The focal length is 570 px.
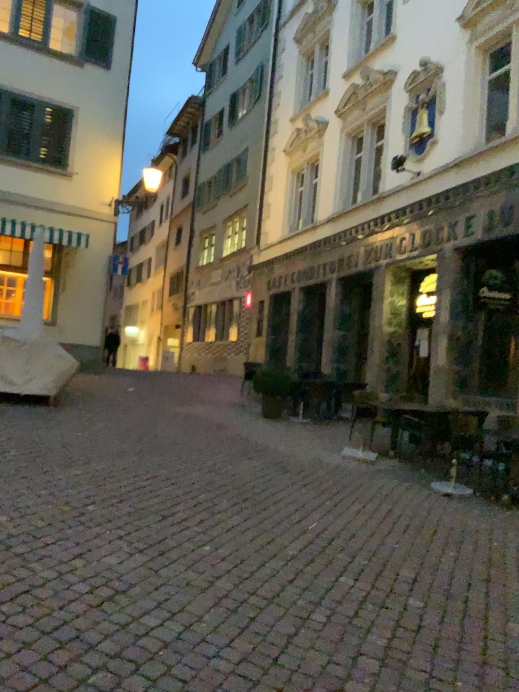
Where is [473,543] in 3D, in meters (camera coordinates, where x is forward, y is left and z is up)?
(4.44, -1.66, -1.58)

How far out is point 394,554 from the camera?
4000 mm

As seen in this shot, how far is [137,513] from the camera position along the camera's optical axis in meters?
4.08

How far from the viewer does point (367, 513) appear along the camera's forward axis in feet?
15.7

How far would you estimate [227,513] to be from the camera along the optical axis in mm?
4414

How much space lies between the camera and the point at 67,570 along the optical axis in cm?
304

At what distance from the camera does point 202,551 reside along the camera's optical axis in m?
3.59

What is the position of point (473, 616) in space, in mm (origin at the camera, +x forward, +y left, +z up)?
(3266, -1219, -1578)

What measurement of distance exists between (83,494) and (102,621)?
179cm

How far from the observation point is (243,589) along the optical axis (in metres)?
3.15

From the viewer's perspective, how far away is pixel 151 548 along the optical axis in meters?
3.50

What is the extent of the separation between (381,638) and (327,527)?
1.53 metres

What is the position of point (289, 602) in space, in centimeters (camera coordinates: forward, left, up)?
(307, -16, -141)

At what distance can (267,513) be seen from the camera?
4539 mm
